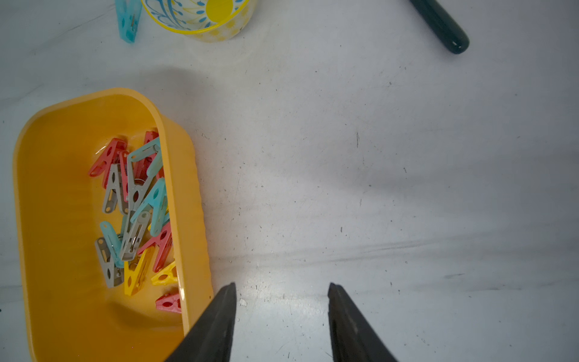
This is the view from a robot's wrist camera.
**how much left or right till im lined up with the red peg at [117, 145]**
I'd say 7.7 in to the left.

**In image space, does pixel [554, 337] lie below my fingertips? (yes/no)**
Yes.

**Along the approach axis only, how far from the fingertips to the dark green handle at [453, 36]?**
Something like 6.1 in.

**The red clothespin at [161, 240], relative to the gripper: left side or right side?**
Left, judging by the image.

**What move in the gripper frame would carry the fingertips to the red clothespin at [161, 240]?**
Shift 5.3 in to the left, 2.5 in down and 4.2 in forward.

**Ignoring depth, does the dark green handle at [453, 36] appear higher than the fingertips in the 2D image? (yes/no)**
Yes.

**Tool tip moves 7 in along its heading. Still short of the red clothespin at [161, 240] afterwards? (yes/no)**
No.

